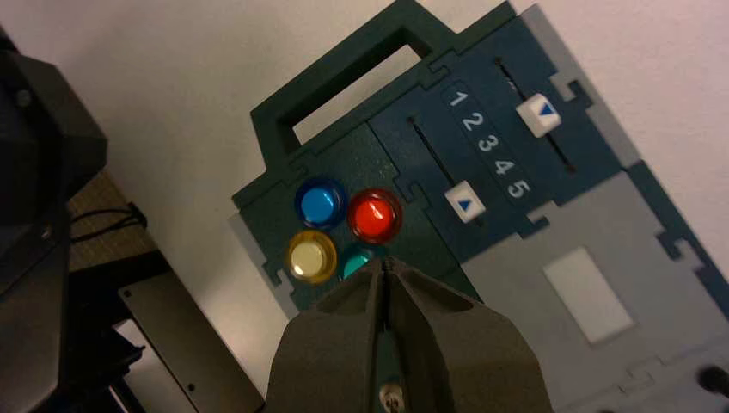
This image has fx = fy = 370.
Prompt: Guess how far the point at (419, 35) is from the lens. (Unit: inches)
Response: 8.0 in

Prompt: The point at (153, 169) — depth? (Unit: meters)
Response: 0.343 m

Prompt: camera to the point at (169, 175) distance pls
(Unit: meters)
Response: 0.340 m

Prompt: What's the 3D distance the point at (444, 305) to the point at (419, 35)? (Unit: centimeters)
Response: 16.5 cm

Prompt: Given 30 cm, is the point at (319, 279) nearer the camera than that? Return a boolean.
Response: True

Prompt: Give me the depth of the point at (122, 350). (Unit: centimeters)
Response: 37.9 cm

